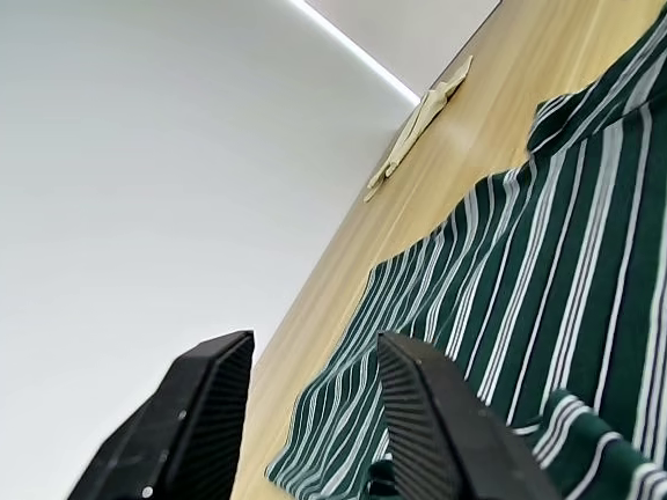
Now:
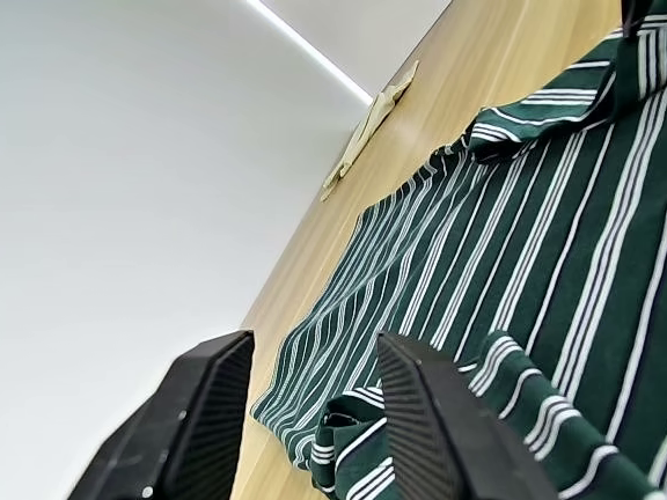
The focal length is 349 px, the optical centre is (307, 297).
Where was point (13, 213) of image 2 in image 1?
[68, 214]
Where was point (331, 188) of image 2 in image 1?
[376, 188]
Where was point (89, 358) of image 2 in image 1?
[135, 356]
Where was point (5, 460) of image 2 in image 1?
[53, 452]
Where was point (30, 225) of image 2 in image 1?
[84, 225]
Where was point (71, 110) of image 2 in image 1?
[123, 115]
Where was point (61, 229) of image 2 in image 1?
[112, 230]
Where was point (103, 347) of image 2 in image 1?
[148, 346]
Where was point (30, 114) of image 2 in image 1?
[85, 118]
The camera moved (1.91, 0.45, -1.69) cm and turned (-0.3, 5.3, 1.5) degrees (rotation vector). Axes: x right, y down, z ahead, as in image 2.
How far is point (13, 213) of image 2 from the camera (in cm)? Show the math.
Match in image 1: (68, 214)
Lens distortion: small
Corrected for the turn = (68, 214) rotated by (0.3, -5.3, -1.5) degrees = (15, 213)
Disparity in x = 15 - 13 = 2 px, too small to triangulate
Estimated depth ≈ 63.7 cm
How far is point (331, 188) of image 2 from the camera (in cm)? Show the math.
Match in image 1: (376, 188)
Lens distortion: small
Corrected for the turn = (376, 188) rotated by (0.3, -5.3, -1.5) degrees = (340, 186)
Disparity in x = 340 - 331 = 9 px, too small to triangulate
Estimated depth ≈ 85.3 cm
